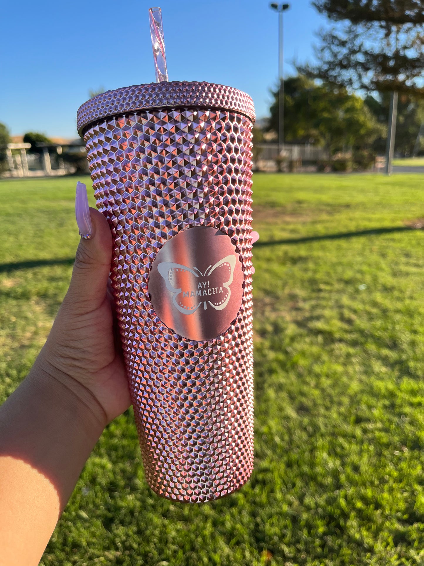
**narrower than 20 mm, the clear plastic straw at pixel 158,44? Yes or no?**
Yes

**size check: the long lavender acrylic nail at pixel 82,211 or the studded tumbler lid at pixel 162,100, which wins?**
The studded tumbler lid

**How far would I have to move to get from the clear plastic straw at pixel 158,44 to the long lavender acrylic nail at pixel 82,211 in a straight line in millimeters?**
104 mm

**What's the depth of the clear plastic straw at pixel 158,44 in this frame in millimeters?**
262 mm

